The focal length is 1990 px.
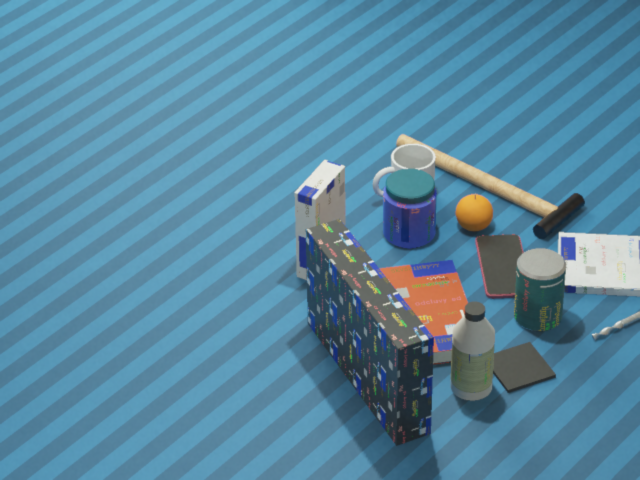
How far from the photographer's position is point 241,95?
11.639 feet

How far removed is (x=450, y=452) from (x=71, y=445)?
1.784 ft

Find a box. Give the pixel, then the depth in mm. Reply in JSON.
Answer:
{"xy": [370, 331], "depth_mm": 2819}

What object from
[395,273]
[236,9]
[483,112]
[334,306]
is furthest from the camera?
[236,9]

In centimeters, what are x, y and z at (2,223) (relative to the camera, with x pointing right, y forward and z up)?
(-52.0, 326.9, 2.7)

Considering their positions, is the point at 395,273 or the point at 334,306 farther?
the point at 395,273

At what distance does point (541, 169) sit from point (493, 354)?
1.838 ft

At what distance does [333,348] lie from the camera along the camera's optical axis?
117.57 inches

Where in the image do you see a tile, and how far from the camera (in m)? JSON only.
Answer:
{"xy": [521, 367], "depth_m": 2.972}

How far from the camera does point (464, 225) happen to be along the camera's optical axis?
126.62 inches

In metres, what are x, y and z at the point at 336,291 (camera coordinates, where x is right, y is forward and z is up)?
(0.024, 2.902, -0.075)

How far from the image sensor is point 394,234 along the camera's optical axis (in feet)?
10.468

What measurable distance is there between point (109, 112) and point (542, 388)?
1.003m

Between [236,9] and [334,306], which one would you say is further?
[236,9]

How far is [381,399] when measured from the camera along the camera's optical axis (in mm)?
2857

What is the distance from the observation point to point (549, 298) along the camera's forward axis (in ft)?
9.844

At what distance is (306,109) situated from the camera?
11.520ft

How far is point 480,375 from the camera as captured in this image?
289.9 centimetres

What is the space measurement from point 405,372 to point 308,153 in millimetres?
731
